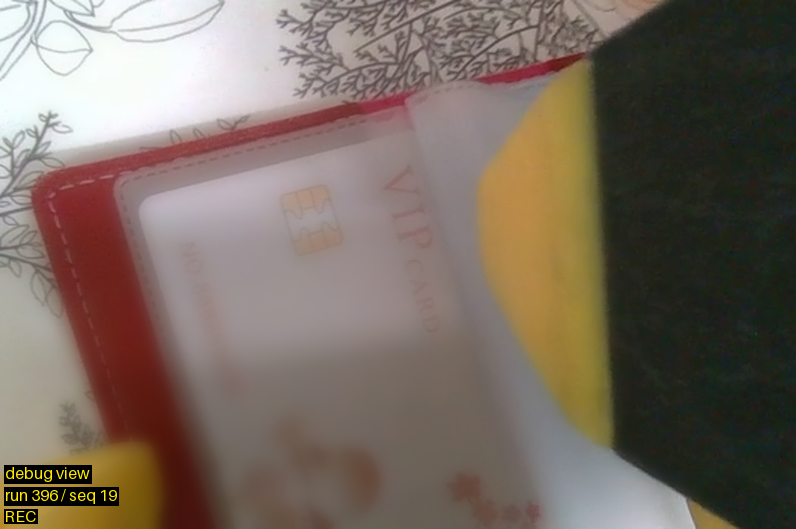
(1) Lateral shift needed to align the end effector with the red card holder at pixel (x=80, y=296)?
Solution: 58 mm to the left
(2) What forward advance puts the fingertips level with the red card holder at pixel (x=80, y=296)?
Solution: Approx. 14 mm
